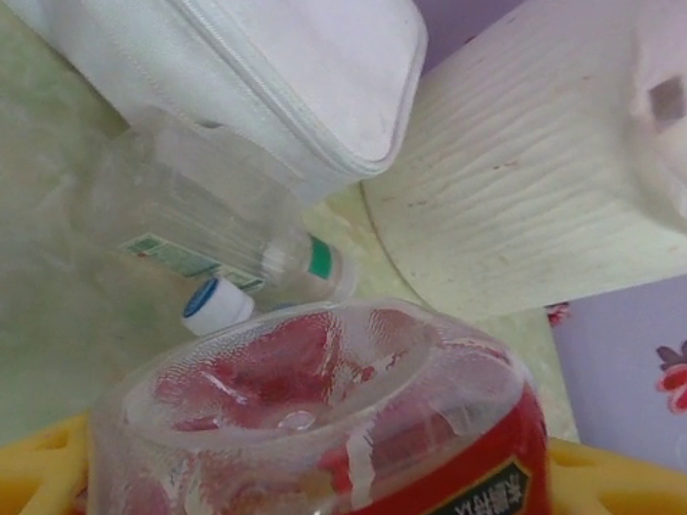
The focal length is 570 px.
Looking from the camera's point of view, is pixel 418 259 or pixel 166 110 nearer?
pixel 166 110

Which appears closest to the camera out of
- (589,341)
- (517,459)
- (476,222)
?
(517,459)

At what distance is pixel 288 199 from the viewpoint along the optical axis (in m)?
0.309

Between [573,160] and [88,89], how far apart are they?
29.0 centimetres

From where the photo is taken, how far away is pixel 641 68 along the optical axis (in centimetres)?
31.9

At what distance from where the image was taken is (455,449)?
0.205 ft

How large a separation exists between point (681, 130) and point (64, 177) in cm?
33.1

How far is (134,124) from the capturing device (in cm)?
27.6

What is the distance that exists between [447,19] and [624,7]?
0.976ft

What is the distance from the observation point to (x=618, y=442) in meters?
0.656

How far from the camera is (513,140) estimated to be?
1.239 ft

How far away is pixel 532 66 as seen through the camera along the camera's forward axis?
0.368 meters

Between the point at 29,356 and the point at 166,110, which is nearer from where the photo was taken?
the point at 29,356

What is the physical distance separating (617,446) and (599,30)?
498 mm

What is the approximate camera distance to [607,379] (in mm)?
680

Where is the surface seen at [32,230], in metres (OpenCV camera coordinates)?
(-0.142, -0.012, 0.250)

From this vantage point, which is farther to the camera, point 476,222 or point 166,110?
point 476,222

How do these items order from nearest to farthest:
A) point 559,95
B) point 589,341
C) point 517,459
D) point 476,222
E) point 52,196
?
1. point 517,459
2. point 52,196
3. point 559,95
4. point 476,222
5. point 589,341

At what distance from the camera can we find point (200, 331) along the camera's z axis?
0.859 ft

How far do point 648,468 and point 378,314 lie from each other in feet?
0.137

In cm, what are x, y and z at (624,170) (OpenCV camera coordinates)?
(16.8, -5.2, 34.5)

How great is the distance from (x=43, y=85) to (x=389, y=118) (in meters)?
0.192

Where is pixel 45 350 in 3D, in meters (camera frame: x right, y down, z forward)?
(-0.129, 0.040, 0.238)
